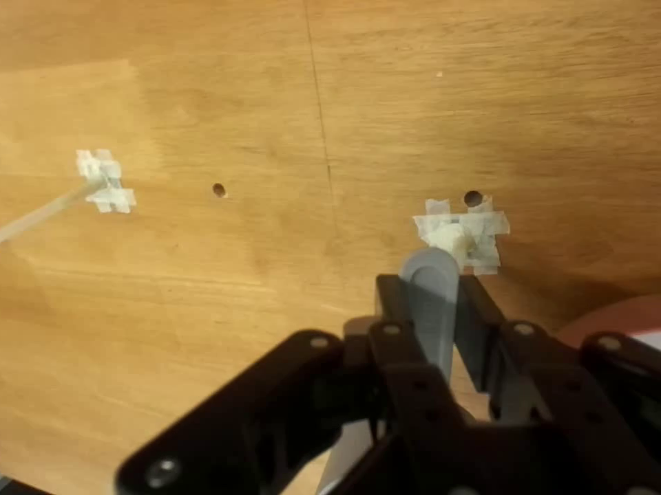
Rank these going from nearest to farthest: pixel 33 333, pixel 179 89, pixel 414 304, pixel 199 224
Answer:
pixel 414 304 → pixel 179 89 → pixel 199 224 → pixel 33 333

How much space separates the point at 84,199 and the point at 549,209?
31.8cm

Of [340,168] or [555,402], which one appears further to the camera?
[340,168]

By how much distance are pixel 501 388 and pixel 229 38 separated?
0.229m

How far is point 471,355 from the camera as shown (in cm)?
14.9

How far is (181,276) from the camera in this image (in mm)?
374

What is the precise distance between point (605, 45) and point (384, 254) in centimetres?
14.8

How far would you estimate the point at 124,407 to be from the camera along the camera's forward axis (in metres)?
0.494

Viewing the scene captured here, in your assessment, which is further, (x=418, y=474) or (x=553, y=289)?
(x=553, y=289)

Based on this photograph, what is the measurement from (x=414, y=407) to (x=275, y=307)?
26.5cm

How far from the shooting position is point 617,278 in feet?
0.813

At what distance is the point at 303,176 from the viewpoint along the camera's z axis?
293 millimetres

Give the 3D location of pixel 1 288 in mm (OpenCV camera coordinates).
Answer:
(-312, 39, 484)

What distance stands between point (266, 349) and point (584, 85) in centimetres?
26.5

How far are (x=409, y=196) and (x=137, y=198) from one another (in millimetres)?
196

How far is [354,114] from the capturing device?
26.4 centimetres

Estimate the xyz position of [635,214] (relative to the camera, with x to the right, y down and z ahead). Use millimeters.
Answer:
(140, -15, 231)

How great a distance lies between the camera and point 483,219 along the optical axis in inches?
10.31

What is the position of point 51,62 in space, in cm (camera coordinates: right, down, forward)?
(-18.0, -12.0, 32.9)

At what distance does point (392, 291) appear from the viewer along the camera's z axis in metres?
0.153

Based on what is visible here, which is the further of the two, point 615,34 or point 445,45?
point 445,45

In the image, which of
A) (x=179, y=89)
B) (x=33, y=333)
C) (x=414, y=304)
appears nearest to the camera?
(x=414, y=304)

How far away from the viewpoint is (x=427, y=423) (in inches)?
3.41
